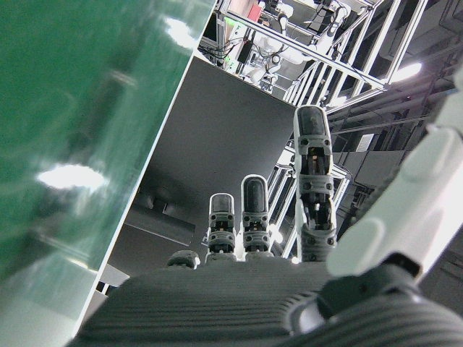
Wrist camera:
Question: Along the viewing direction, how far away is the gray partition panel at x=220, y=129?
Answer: 54.8 cm

